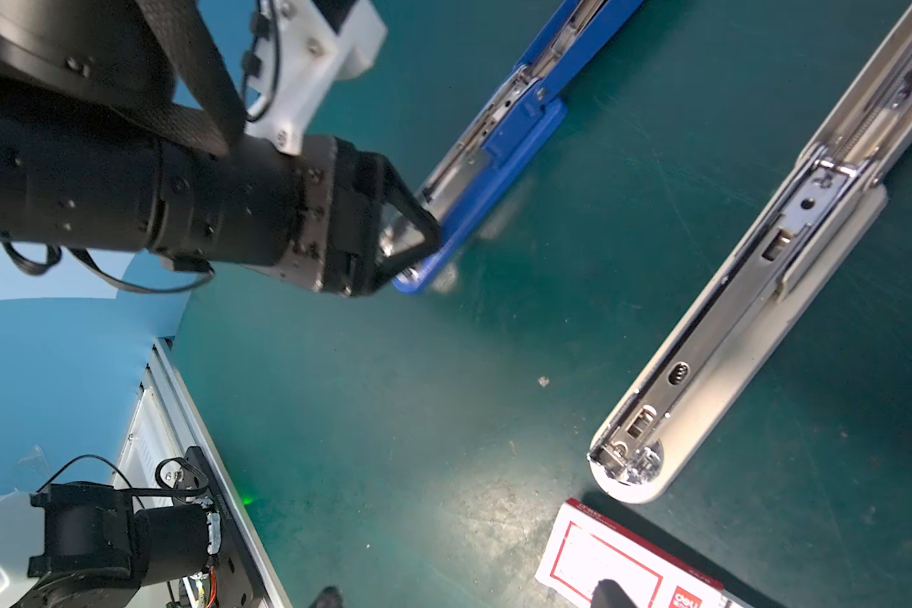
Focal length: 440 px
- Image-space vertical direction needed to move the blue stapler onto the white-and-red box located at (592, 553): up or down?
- down
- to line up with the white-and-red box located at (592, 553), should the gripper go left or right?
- right
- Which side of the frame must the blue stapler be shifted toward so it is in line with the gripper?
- left
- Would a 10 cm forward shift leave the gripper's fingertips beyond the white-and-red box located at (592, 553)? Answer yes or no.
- yes
